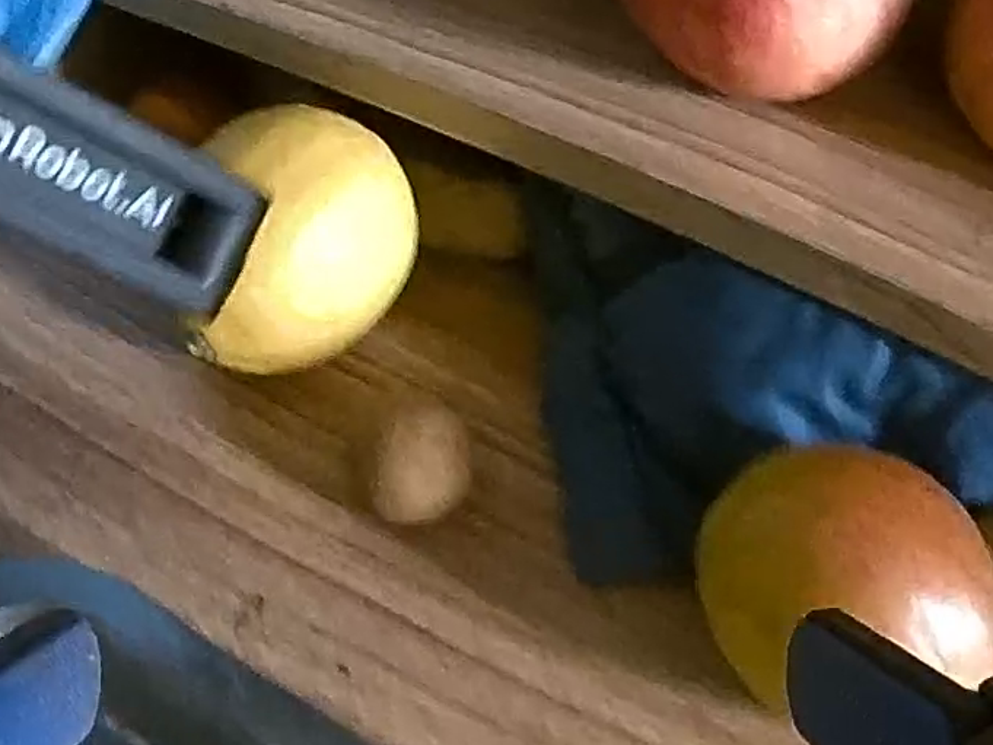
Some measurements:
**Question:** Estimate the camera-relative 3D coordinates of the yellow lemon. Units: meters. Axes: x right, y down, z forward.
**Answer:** (-0.027, -0.021, 0.219)

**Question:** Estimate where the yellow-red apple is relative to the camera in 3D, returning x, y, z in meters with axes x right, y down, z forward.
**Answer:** (0.067, 0.036, 0.170)

